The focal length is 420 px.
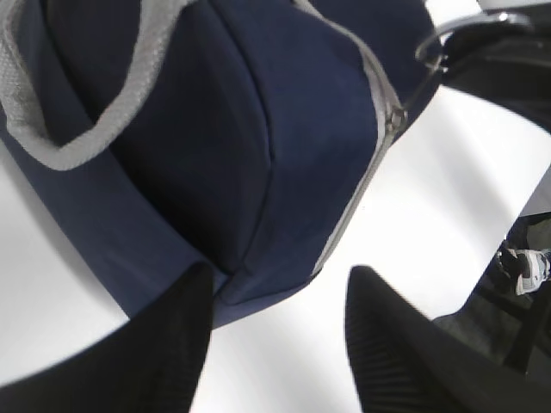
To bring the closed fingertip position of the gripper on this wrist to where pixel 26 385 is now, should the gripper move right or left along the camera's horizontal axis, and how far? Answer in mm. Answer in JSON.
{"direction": "left", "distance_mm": 37}

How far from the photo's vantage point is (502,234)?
506 millimetres

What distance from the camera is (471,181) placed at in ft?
1.684

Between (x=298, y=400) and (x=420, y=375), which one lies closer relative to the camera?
(x=420, y=375)

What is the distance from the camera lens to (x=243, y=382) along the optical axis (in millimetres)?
340

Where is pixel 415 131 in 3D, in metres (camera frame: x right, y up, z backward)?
(0.164, 0.072, -0.499)

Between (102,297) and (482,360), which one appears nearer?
(482,360)

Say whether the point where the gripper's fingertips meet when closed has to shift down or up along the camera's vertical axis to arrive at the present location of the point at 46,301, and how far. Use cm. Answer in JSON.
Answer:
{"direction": "down", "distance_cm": 4.4}

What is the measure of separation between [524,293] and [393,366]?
2.929 ft

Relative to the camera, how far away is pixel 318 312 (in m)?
0.387

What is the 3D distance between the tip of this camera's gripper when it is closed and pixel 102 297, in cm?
23.1

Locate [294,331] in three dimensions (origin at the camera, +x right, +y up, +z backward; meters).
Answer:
(0.017, -0.123, -0.373)

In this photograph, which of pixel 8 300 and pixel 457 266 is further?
pixel 457 266

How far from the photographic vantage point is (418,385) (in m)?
0.069

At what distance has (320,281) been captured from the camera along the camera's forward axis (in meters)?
0.394

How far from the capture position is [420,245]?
1.470 feet

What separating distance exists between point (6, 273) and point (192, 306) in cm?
25.4

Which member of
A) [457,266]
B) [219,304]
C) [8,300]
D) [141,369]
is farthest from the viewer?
[457,266]

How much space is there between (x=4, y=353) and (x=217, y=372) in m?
0.146

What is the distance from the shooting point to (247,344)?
1.148 ft

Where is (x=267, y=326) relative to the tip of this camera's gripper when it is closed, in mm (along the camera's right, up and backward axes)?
(-10, -83, -242)

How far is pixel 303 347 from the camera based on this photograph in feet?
1.223

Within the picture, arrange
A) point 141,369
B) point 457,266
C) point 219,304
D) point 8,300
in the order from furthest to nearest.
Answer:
point 457,266 → point 8,300 → point 219,304 → point 141,369

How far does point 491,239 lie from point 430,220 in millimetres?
89

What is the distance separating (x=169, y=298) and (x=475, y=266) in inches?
17.77

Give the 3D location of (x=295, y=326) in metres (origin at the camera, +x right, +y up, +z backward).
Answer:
(0.018, -0.119, -0.374)
